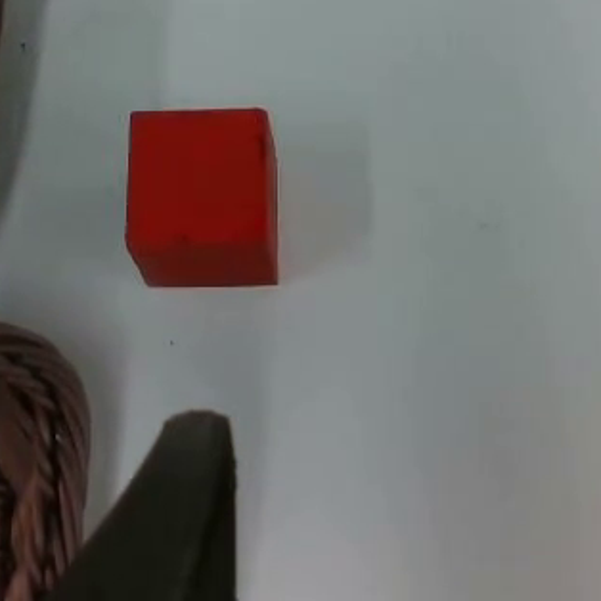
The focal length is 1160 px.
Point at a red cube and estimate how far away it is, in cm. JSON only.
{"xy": [203, 196], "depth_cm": 39.0}
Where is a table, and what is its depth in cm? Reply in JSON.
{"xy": [590, 66], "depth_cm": 45.7}
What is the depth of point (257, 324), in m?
0.423
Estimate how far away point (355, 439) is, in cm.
40.4
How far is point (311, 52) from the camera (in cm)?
46.6
